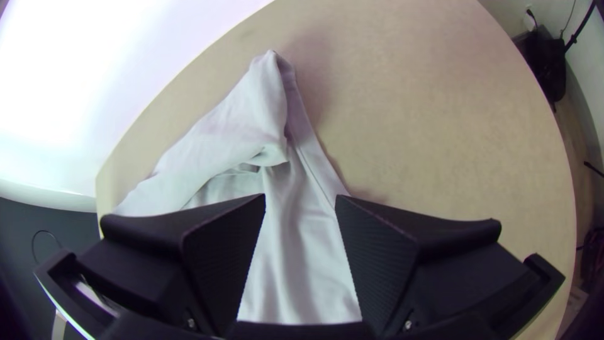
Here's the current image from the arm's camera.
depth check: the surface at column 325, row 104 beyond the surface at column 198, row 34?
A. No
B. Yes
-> A
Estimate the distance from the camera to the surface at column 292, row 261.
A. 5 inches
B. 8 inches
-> B
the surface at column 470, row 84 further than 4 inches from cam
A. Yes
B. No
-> A
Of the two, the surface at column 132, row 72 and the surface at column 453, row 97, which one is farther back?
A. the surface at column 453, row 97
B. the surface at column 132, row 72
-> B
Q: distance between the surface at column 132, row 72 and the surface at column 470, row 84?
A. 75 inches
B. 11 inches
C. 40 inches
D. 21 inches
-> D
